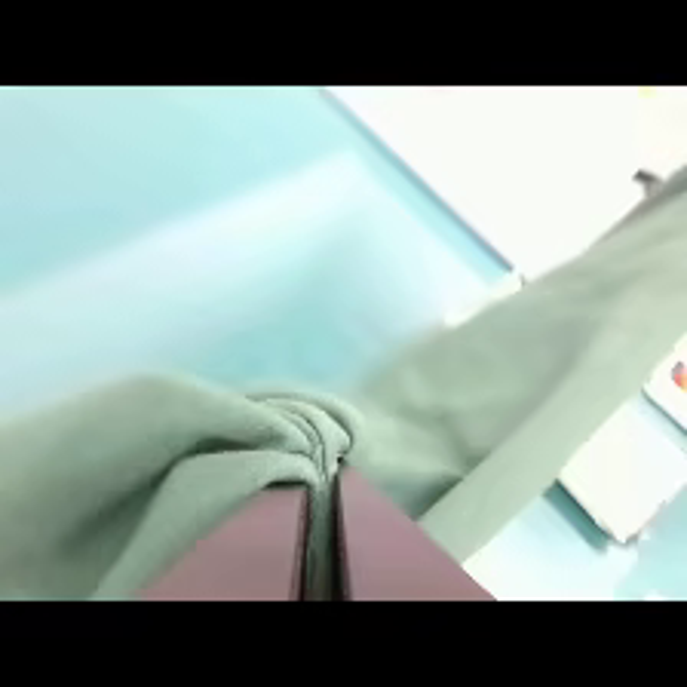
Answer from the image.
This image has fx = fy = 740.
[INFO] dist the spot at (449, 259) to the spot at (133, 240) (meters): 0.46
[INFO] dist the spot at (176, 271) to the spot at (498, 194) (meters): 0.60
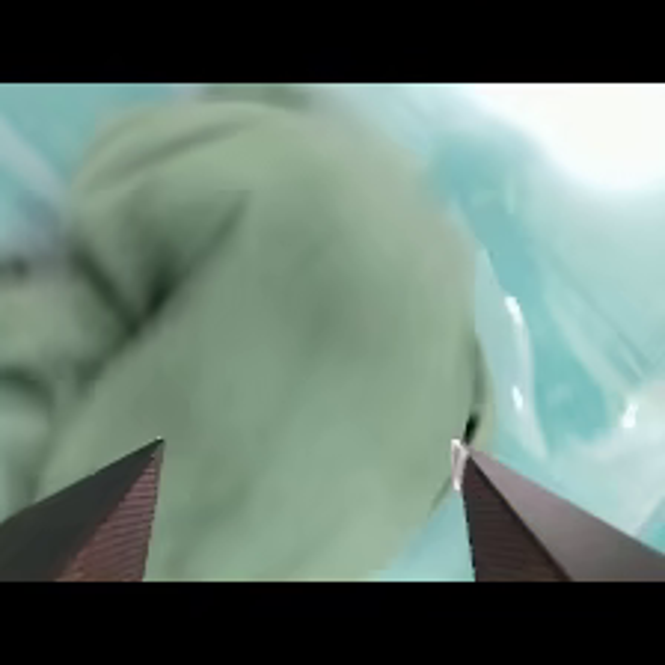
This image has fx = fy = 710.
[INFO] dist the spot at (642, 431) to the spot at (568, 179) (meters): 0.16
[INFO] dist the spot at (48, 197) to the spot at (443, 200) (meters): 0.21
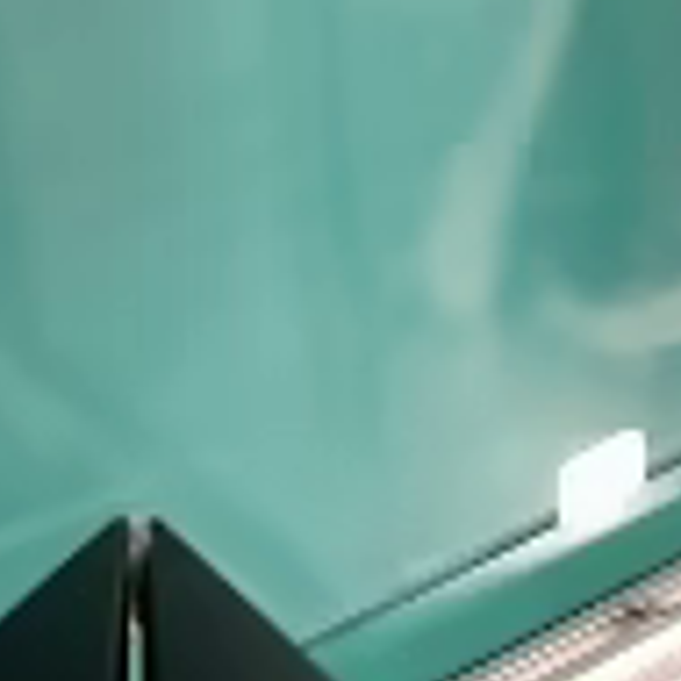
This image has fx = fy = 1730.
[INFO] dist the spot at (197, 275) to the spot at (476, 218) (meters): 0.07
[INFO] dist the spot at (225, 419) to the spot at (383, 462) (meters): 0.04
